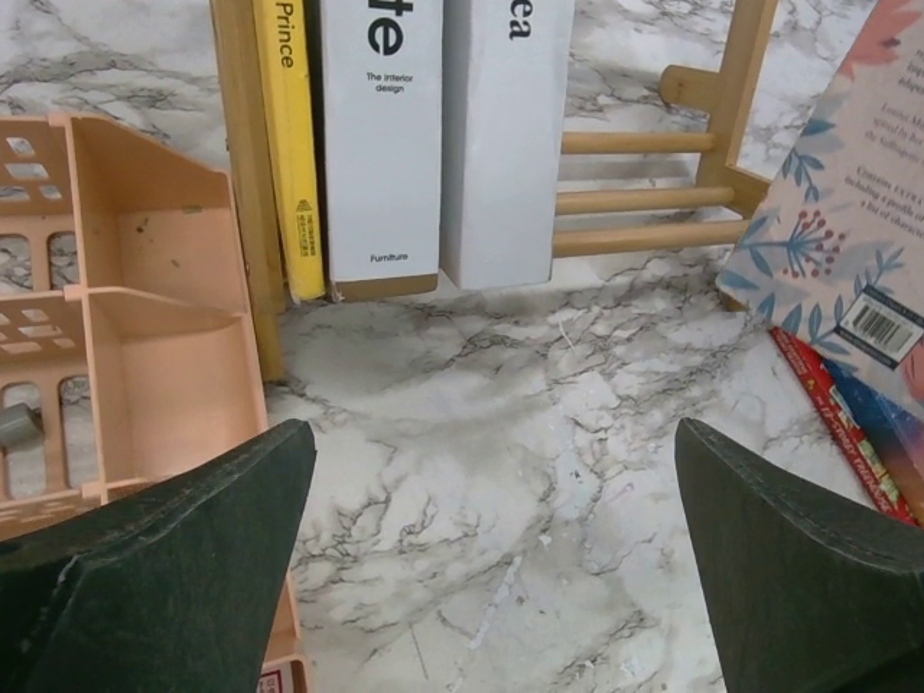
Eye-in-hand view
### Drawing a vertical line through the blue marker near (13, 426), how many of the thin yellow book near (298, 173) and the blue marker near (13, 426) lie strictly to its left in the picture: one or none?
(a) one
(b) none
(b) none

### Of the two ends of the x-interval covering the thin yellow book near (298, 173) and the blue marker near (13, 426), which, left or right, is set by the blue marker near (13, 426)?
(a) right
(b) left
(b) left

